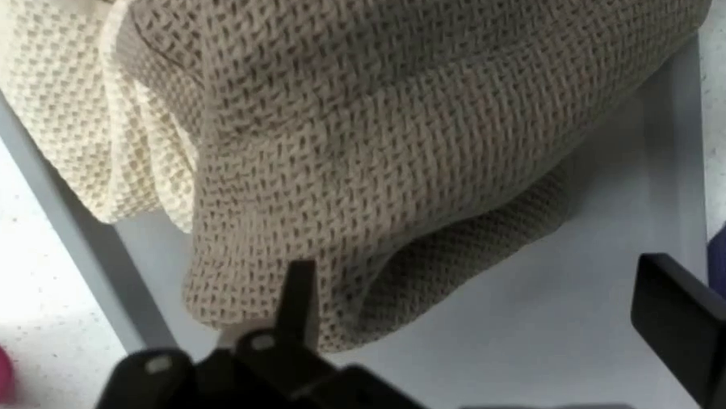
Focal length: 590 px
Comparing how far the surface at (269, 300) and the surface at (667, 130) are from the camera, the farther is the surface at (667, 130).
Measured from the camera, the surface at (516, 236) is 24.6 centimeters away.
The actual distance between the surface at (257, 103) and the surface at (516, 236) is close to 13.0 centimeters.
